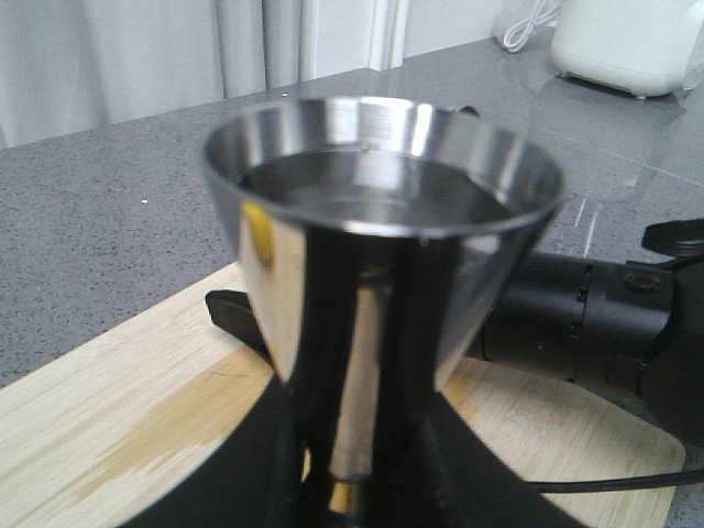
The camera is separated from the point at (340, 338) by 0.066 metres.
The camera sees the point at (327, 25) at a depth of 0.741 metres.
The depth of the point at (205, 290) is 0.346 metres.
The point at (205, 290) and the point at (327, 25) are 0.515 metres apart.
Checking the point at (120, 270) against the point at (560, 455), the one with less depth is the point at (560, 455).
